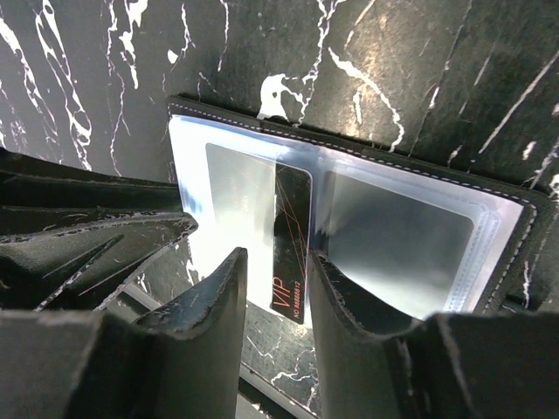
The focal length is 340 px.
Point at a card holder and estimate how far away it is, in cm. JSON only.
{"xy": [431, 237], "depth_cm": 11.6}
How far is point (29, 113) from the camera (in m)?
0.259
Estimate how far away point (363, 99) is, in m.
0.115
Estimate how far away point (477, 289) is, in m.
0.114
